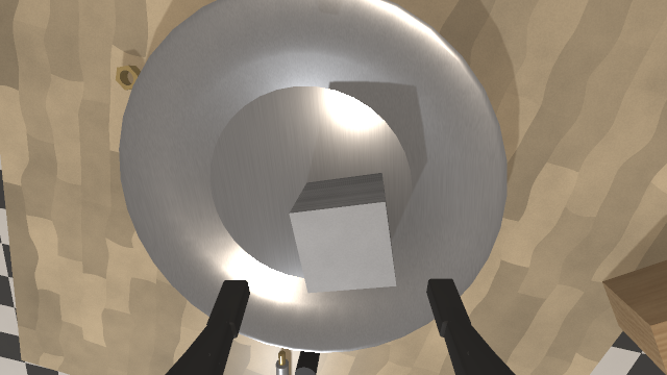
<question>Which object, the block at (344,234) or the nut at (124,76), has more distance to the camera? Answer in a sentence.</question>
<answer>Checking the block at (344,234) against the nut at (124,76), the farther from the camera turns out to be the nut.</answer>
<question>Is the plug at (281,364) nearer the camera than the plate at (296,124) is? (Y/N)</question>
<answer>N.</answer>
<question>In this picture, how far from the camera is the cap at (307,364) in centimeters? Answer in a sentence.</question>
<answer>The distance between the camera and the cap at (307,364) comes out to 23.0 cm.</answer>
<question>Say the depth of the surface at (150,321). Use centimeters. Answer in a sentence.</question>
<answer>Along the camera's viewing axis, the surface at (150,321) is 26.4 cm out.</answer>
<question>Compute the depth of the surface at (271,72) in camera coordinates. Use centimeters. Answer in a sentence.</question>
<answer>From the lens, the surface at (271,72) is about 18.2 cm away.</answer>
